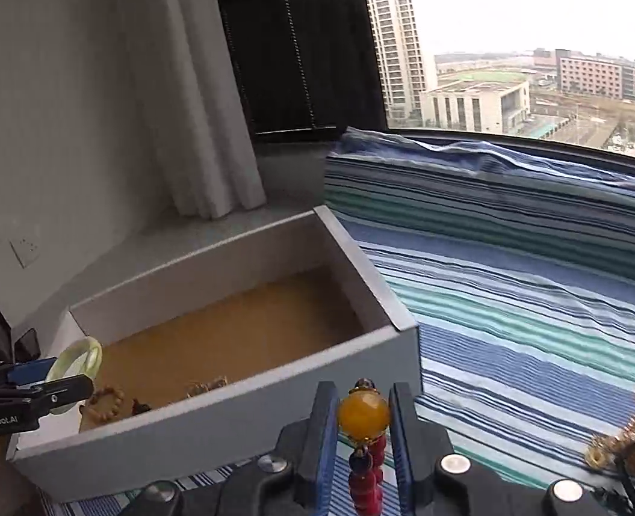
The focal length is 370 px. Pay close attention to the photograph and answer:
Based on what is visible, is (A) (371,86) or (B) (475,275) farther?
(A) (371,86)

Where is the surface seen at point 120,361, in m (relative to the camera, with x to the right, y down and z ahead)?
(-0.317, 0.154, 0.511)

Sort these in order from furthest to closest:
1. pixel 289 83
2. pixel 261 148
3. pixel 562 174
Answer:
pixel 261 148 → pixel 289 83 → pixel 562 174

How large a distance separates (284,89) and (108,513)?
0.956 metres

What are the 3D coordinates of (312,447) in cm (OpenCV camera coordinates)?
(-0.2, 4.4, 7.8)

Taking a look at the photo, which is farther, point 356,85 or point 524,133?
point 356,85

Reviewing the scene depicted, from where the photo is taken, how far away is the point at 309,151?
2.724ft

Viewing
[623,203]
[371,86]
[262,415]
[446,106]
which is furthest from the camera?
[371,86]

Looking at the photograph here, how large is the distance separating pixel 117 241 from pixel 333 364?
3.145ft

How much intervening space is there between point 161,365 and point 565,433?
0.508m

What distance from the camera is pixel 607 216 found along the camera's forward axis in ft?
1.330

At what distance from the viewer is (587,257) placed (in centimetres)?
44.2

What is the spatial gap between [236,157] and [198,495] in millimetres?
850

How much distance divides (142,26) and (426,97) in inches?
28.27

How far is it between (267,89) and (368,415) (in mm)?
997

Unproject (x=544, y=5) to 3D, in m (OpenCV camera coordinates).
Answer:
(0.368, -0.457, 0.439)

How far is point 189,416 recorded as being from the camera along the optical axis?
0.281m

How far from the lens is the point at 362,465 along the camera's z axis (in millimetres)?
108

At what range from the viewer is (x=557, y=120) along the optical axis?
1.767 feet

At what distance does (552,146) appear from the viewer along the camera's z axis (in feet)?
1.751

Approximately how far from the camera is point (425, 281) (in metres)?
0.506

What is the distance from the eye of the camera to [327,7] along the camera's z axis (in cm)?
68.7

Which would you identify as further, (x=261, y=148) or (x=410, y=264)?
(x=261, y=148)
